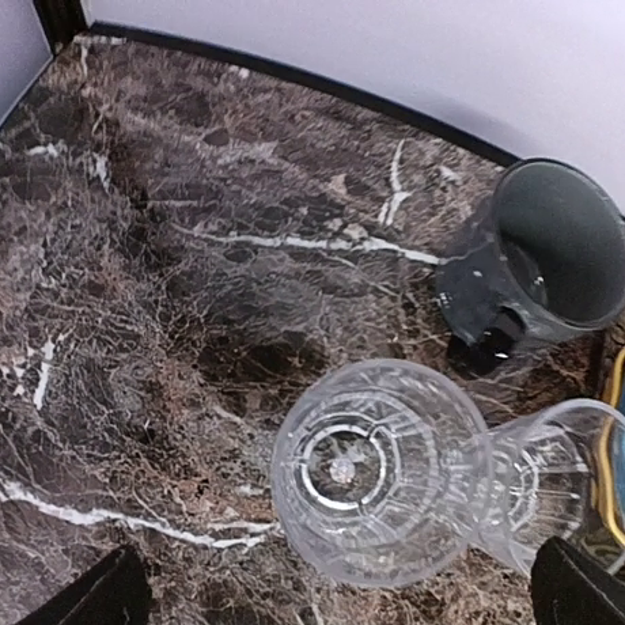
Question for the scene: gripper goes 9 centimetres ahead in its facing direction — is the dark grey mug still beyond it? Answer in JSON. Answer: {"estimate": true}
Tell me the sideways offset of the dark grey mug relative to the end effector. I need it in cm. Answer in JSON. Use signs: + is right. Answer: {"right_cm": 12.7}
